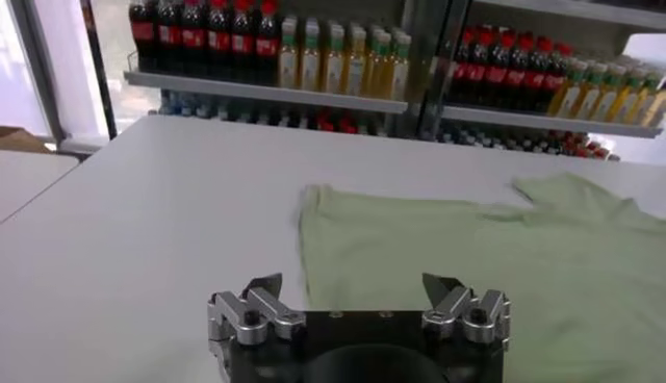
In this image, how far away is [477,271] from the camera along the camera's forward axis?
35.5 centimetres

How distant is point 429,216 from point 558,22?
139.3 cm

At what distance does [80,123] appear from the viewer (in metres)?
1.714

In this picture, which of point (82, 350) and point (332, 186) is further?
point (332, 186)

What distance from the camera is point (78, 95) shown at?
1.637 m

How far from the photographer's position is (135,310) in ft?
0.877

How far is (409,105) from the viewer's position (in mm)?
1121

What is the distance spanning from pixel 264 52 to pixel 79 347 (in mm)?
954

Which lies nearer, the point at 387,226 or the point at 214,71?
the point at 387,226

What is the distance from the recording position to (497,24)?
132.5cm

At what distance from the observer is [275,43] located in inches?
40.17

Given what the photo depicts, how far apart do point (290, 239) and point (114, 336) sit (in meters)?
0.173

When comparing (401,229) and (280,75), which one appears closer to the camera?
(401,229)

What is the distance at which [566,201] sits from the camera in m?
0.529

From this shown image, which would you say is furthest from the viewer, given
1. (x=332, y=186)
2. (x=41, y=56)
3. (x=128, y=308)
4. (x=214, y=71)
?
(x=41, y=56)

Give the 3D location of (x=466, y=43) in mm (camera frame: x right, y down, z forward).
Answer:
(411, -475, 1068)

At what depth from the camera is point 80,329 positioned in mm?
248

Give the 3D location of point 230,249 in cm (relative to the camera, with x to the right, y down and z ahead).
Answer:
(-10.5, 5.4, 34.0)

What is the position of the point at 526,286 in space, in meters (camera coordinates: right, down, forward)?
(0.192, 0.093, 0.343)

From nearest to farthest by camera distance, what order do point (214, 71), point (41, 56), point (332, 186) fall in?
point (332, 186) < point (214, 71) < point (41, 56)

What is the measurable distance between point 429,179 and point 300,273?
28.6 cm

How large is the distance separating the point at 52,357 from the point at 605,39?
193.0 centimetres

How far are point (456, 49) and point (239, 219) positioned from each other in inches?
33.71
